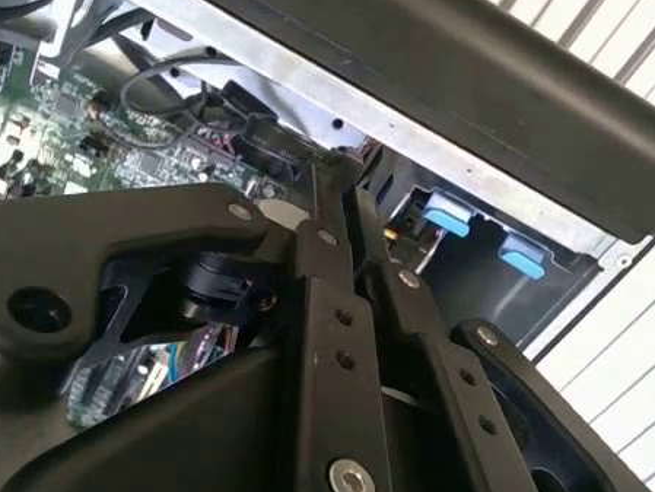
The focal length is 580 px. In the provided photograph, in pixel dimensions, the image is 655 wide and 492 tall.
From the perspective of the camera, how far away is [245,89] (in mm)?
245

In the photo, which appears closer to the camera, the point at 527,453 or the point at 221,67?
the point at 527,453

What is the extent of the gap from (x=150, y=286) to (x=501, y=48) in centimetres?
11.7

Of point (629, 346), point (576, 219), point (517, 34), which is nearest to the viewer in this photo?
point (517, 34)

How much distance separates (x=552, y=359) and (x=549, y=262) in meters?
0.237

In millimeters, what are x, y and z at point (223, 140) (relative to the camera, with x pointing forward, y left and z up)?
(336, 61, 62)

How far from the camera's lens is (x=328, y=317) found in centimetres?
9.3

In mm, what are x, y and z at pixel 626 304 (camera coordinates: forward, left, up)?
(388, -199, -39)

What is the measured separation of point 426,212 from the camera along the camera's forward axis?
19.7cm

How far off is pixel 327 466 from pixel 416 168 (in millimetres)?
151

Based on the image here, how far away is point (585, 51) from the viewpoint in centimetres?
31.4

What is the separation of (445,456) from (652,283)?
1.156ft

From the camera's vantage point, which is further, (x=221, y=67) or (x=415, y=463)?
(x=221, y=67)

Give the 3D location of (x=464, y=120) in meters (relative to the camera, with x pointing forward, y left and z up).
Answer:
(0.171, -0.041, 0.037)

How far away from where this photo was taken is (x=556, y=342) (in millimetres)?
212

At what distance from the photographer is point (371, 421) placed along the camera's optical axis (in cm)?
7.8

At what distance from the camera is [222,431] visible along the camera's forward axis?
0.074 metres

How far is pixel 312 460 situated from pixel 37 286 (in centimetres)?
4.0

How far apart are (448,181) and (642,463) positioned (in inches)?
15.08

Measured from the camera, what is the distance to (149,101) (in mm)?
339

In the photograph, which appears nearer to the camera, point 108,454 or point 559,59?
point 108,454

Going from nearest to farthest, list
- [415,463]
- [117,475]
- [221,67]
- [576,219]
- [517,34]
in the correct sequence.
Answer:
[117,475], [415,463], [517,34], [576,219], [221,67]

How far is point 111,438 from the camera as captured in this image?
2.58 inches
